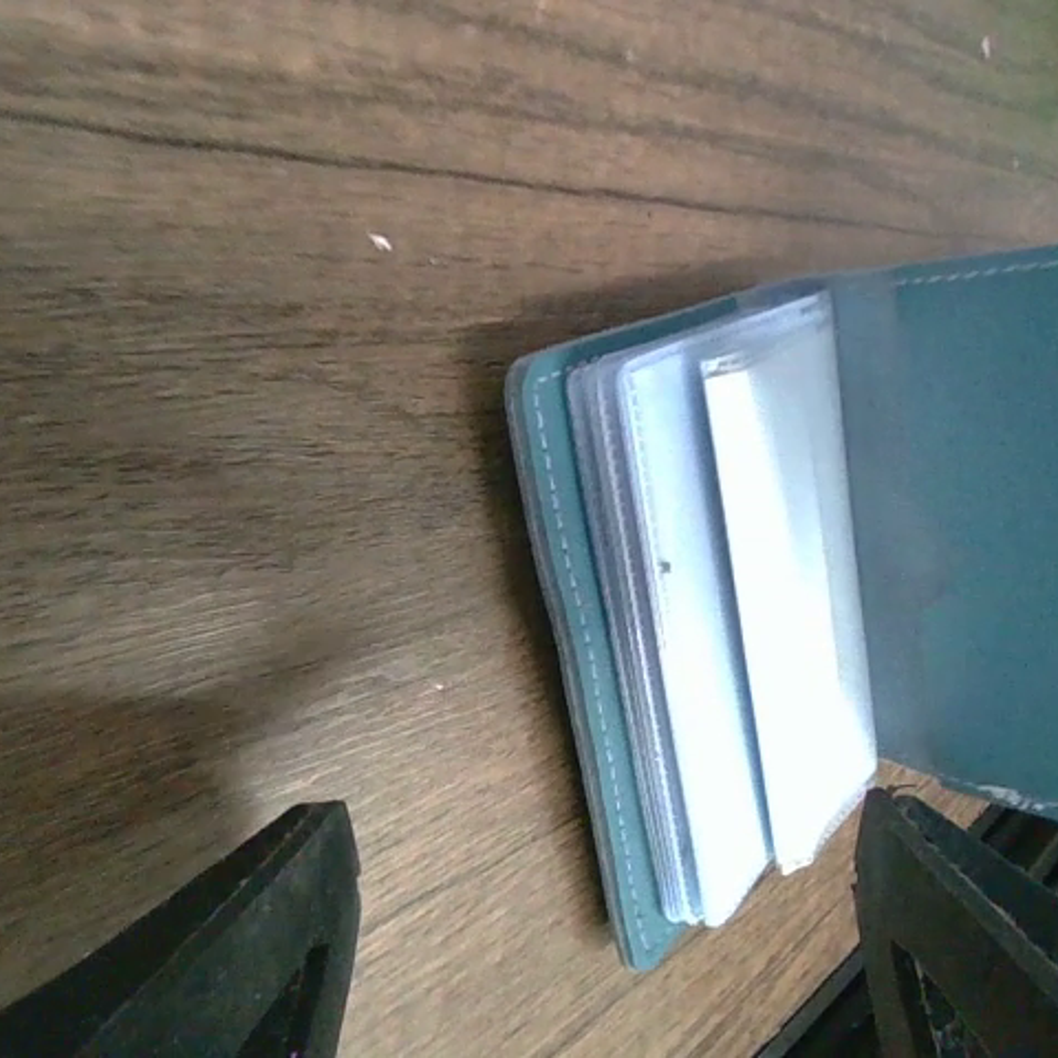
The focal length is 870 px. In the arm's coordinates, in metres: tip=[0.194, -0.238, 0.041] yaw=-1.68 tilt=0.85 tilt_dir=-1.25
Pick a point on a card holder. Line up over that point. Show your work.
Card holder: at (594, 728)
Going straight down, the gripper lands at: (426, 770)
Offset right in the image ~ 0.023 m
Offset up in the image ~ 0.003 m
Image right, in the arm's axes = (cos(yaw), sin(yaw)) = (cos(-1.68), sin(-1.68)) = (-0.109, -0.994)
Image up, in the arm's axes = (-sin(yaw), cos(yaw)) = (0.994, -0.109)
Move = offset right * image right + offset up * image up = 0.023 * (-0.109, -0.994) + 0.003 * (0.994, -0.109) = (0.000, -0.023) m
Goal = tip + move = (0.194, -0.238) + (0.000, -0.023) = (0.194, -0.261) m
Length of the move = sqrt(0.000**2 + (-0.023)**2) = 0.023 m
Lined up already (within 0.02 m)? 0.023 >= 0.02, so no
